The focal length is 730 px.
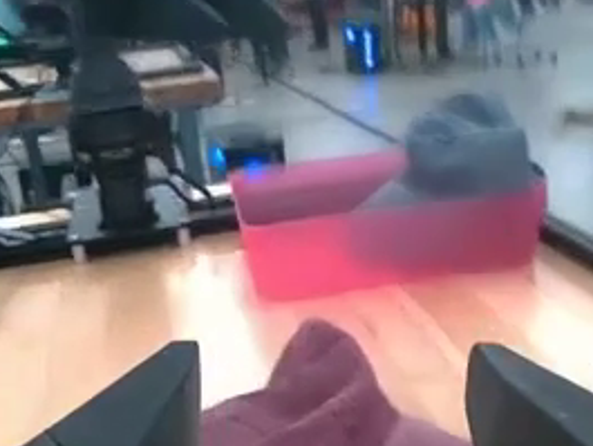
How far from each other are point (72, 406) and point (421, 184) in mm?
308

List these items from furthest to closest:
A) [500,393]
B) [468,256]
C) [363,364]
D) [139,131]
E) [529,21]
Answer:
[529,21] > [139,131] > [468,256] > [363,364] > [500,393]

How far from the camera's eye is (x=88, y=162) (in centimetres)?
71.9

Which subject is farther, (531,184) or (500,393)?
(531,184)

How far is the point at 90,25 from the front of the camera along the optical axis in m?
0.40

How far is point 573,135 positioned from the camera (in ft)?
12.70

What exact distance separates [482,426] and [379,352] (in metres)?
0.40

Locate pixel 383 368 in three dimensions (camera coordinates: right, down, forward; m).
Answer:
(0.056, 0.095, 0.474)

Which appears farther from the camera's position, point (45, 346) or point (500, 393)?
point (45, 346)

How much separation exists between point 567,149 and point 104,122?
11.313 feet

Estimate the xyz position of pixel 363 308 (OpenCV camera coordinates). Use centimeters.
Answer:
(5.1, 6.6, 56.3)

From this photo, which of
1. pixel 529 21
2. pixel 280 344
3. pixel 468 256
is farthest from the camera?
pixel 529 21

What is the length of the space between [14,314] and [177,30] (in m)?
0.33

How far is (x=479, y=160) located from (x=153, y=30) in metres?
0.29

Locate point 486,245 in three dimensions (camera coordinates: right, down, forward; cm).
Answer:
(15.3, 1.9, 59.4)

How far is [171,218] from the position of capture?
0.74 metres

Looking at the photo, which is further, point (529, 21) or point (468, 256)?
point (529, 21)

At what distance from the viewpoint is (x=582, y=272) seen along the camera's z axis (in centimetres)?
58.0

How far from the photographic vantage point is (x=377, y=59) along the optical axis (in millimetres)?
4332

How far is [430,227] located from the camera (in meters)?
0.58

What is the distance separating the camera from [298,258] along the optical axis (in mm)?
582

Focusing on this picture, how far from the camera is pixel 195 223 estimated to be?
2.422 feet

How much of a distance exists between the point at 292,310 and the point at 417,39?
12.861 ft
